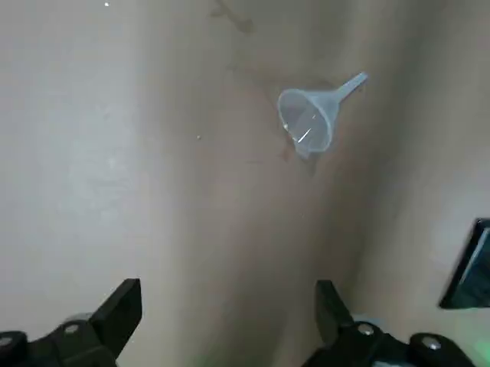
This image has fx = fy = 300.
Using the camera on my hand, how far up or down is the funnel at (308,112) from where I point? Answer in a sentence.
Answer: The up/down offset of the funnel at (308,112) from the tool axis, in the gripper's own frame, is 0.121 meters up.
Sideways distance, fingertips to the funnel at (308,112)? Answer in a sentence.
Answer: With respect to the gripper tips, the lateral displacement of the funnel at (308,112) is 0.090 meters right.
Is the funnel at (308,112) beyond where the jaws end up after a 0.1 meters advance along their pointing direction?
Answer: yes
